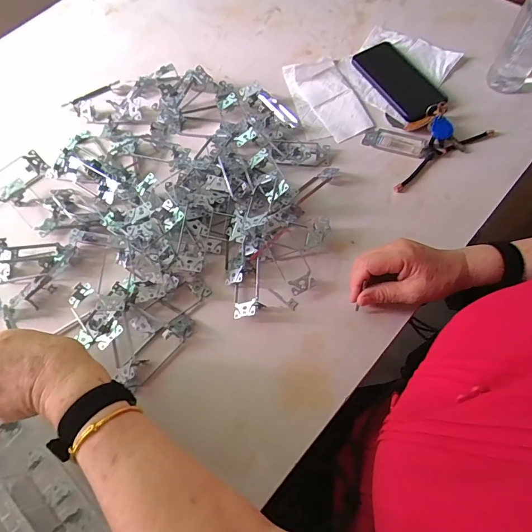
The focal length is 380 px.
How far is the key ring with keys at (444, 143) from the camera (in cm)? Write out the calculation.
Endpoints: (395, 192), (494, 130)
True span ≈ 17.7 cm
Span in the image = sqrt((494 - 395)^2 + (192 - 130)^2) = 117 px
Distance from the camera = focal length * true span / span in the image = 380 * 17.7 / 117 = 57.5 cm
